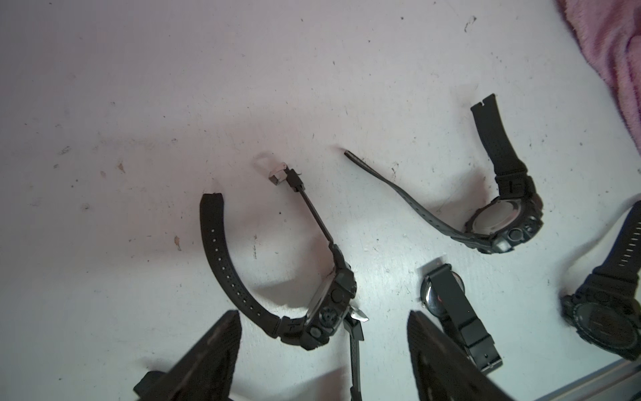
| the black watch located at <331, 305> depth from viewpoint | 0.136 meters. |
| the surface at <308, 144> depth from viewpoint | 0.179 meters. |
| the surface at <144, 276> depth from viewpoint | 0.162 meters. |
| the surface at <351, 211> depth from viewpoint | 0.186 meters. |
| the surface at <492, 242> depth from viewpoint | 0.164 meters. |
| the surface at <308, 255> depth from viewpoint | 0.181 meters. |
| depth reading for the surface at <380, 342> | 0.194 meters. |
